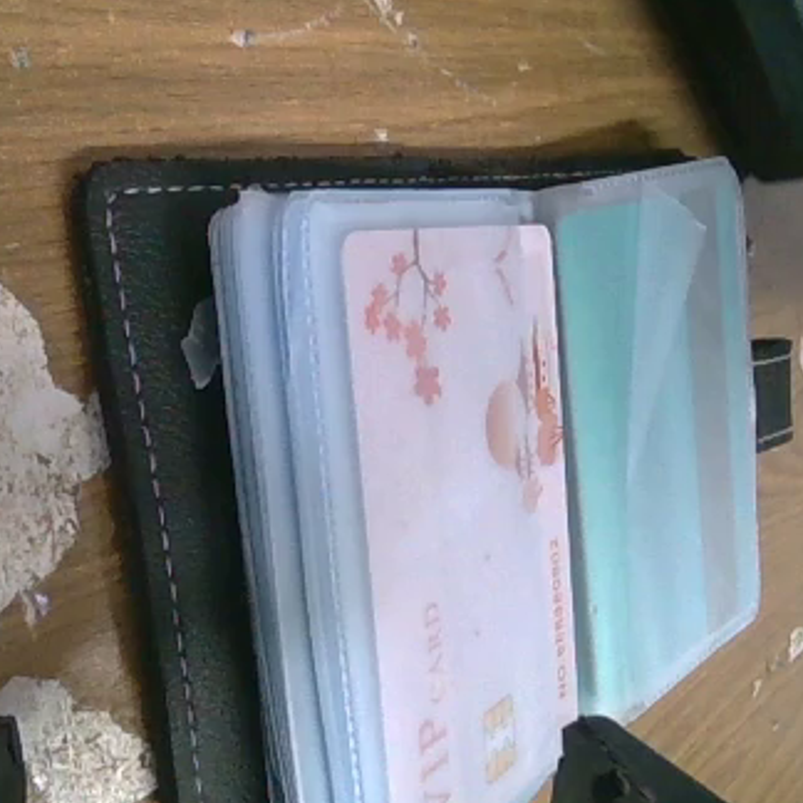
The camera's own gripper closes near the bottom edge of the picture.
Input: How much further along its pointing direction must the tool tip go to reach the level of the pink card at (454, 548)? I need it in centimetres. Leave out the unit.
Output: 4.1
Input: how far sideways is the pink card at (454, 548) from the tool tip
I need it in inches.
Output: 0.9 right
